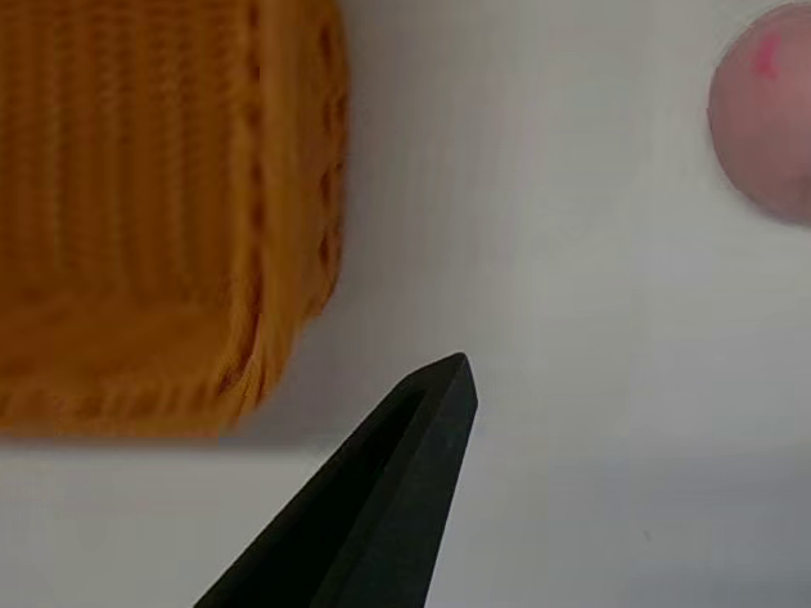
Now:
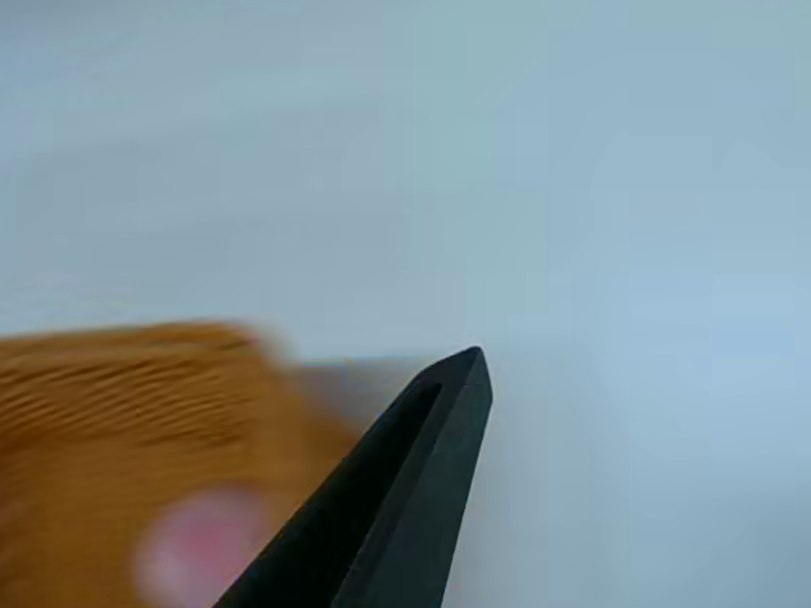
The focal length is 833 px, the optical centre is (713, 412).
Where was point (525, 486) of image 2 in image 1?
[503, 50]
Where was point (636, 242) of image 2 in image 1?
out of view
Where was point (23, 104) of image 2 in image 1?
out of view
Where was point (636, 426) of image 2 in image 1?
out of view
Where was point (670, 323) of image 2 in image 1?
out of view
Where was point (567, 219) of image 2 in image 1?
out of view
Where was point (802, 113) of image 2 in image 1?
out of view
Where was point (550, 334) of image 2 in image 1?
out of view
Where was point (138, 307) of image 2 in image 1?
out of view
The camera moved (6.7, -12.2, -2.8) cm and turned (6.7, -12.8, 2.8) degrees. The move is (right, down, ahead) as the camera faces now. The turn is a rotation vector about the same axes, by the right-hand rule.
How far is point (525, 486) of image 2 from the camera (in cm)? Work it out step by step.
In image 1: (503, 50)
Lens distortion: small
Without the rotation = (503, 50) rotated by (-6.7, 12.8, -2.8) degrees = (684, 176)
Disparity in y = 176 - 486 = -310 px
Pixels from centre = 176 - 412 = -236 px
Depth = (focal length * move down - pixels from centre * move ahead) / disparity = (833 * (-12.2) - (-236) * (-2.8)) / (-310) = (-10162.6 - 660.8) / (-310) = -10823.4 / (-310) = 34.9 cm
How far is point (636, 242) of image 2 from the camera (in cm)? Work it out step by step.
In image 1: out of view, so can't triangulate
Estimated depth ≈ 33.5 cm
